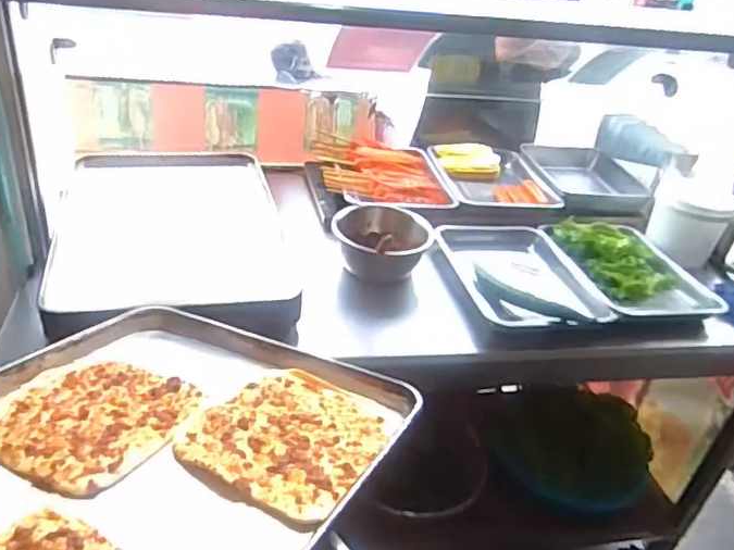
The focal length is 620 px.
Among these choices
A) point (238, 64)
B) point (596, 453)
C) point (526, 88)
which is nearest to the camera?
point (596, 453)

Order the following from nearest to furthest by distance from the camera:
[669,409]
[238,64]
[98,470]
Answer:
[98,470], [669,409], [238,64]

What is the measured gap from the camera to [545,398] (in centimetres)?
147.6

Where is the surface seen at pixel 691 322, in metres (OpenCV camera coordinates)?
(0.620, 0.091, 1.225)

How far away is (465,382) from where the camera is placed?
150.0 centimetres

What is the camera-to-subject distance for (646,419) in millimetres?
1714

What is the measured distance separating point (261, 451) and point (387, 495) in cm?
91.1

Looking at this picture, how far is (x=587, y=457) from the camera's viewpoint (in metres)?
1.436

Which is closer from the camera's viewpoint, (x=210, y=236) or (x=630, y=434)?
(x=210, y=236)

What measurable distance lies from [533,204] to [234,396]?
3.320 feet

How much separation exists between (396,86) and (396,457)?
128.9 centimetres

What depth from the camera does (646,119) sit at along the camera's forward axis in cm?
174.5

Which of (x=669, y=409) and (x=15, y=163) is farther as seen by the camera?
(x=669, y=409)

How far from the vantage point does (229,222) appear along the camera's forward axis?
134.3 cm

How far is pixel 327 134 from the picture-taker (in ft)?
5.310

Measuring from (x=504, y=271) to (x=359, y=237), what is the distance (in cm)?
36.0

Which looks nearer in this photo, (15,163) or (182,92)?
(15,163)

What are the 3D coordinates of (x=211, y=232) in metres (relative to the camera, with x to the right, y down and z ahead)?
(-0.335, -0.092, 1.318)

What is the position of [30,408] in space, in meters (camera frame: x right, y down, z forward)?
(-0.335, 0.133, 0.600)

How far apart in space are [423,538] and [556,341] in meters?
0.580

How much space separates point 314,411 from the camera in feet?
2.106

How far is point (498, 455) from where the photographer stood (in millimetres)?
1458

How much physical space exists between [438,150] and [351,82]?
0.719 meters
